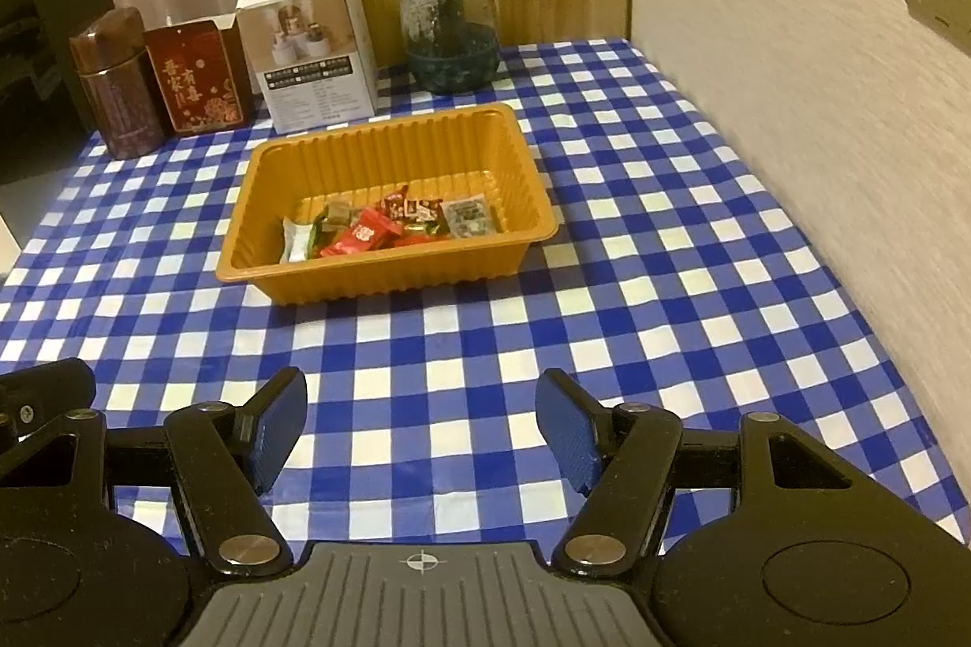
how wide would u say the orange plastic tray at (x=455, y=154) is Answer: About 27.2 centimeters across.
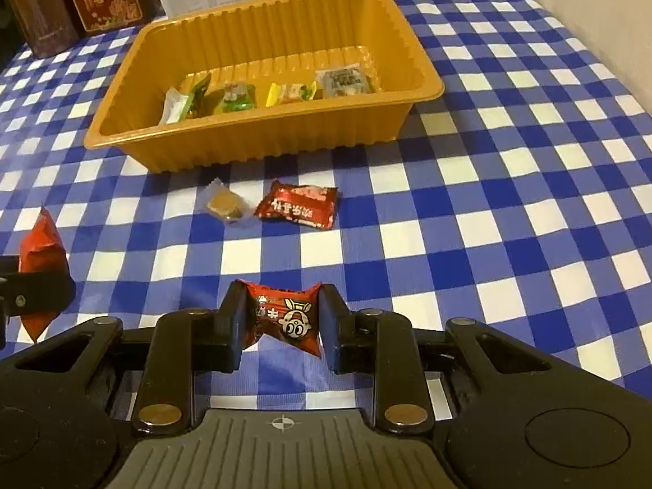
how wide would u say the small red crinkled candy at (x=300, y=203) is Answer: About 2.6 centimeters across.
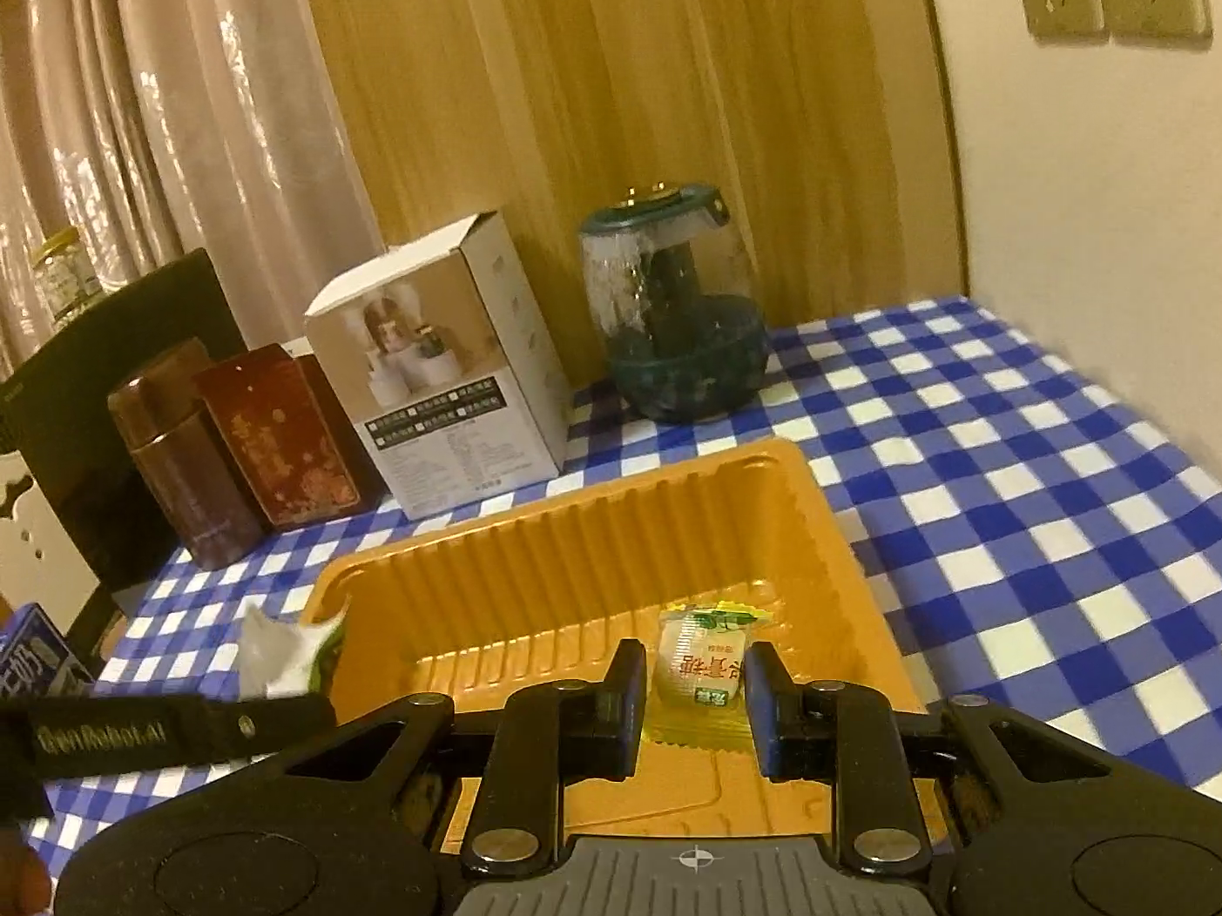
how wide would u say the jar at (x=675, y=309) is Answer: About 11.3 centimeters across.
